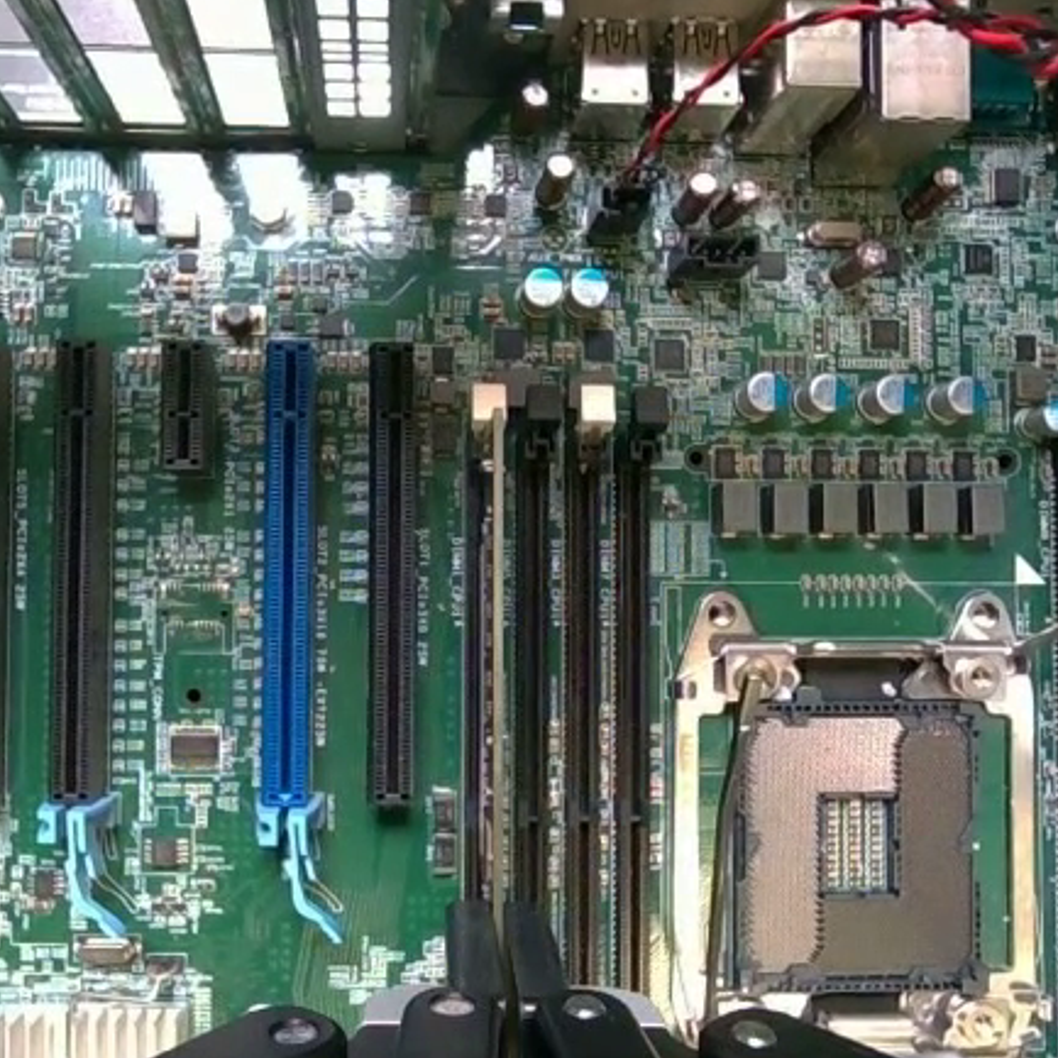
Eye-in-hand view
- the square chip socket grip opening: 5 centimetres
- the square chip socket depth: 20 centimetres
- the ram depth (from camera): 19 centimetres
